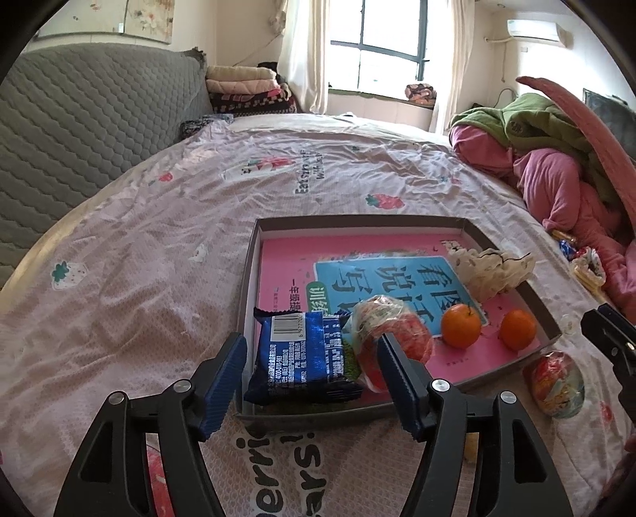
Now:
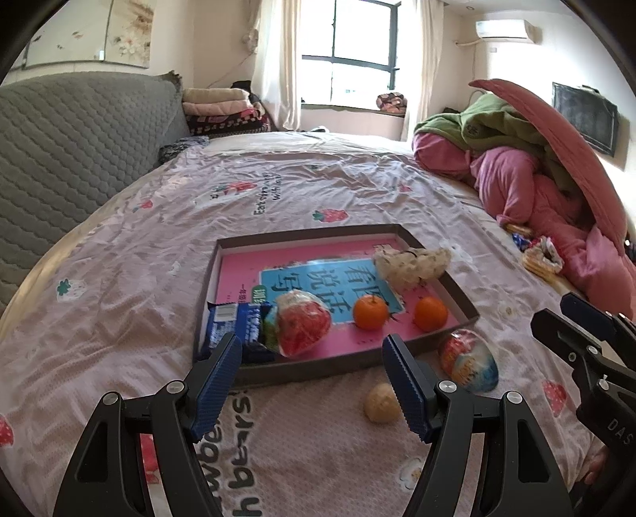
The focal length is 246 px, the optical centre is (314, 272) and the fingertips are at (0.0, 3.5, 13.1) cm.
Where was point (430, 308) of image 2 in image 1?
[521, 322]
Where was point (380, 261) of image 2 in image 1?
[463, 261]
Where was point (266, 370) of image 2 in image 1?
[353, 415]
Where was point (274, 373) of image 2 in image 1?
[361, 417]
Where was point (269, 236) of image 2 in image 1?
[322, 219]
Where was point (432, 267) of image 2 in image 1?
[521, 274]
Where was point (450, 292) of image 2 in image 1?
[529, 303]
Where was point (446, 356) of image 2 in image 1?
[542, 381]
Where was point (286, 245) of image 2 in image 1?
[342, 232]
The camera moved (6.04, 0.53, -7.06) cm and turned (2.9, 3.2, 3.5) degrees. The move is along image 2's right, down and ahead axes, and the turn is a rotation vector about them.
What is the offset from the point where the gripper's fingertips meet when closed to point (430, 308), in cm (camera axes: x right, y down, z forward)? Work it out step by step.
Same point in image 1: (521, 322)
Lens distortion: too large to triangulate
Depth by eye ≈ 24.2 cm
Right of the camera ≈ 12.6 cm
Down from the camera ≈ 3.8 cm
Offset = (right, down, depth) - fingertips = (12.6, 3.8, 24.2) - (0.0, 3.5, 13.1) = (12.6, 0.3, 11.1) cm
Between the fingers? no
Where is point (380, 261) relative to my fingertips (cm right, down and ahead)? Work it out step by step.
Same point in image 1: (463, 261)
Lens distortion: too large to triangulate
Depth by eye ≈ 30.0 cm
Right of the camera ≈ 8.3 cm
Down from the camera ≈ -1.5 cm
Offset = (right, down, depth) - fingertips = (8.3, -1.5, 30.0) - (0.0, 3.5, 13.1) = (8.3, -5.0, 16.9) cm
Between the fingers? no
